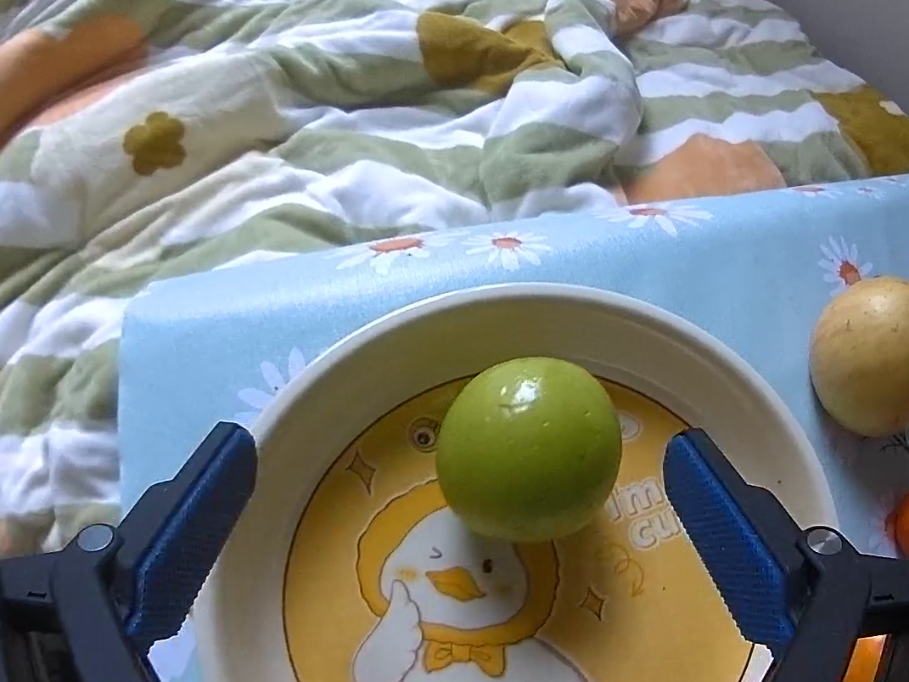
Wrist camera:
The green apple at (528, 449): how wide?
49 millimetres.
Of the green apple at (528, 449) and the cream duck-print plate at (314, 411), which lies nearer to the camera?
The green apple.
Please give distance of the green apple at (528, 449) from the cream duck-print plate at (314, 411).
64 millimetres.
